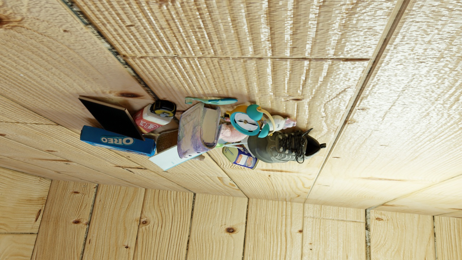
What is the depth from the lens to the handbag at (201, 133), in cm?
89.0
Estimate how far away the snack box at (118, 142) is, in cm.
119.1
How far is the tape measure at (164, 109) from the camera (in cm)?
88.2
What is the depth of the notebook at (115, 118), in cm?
98.5
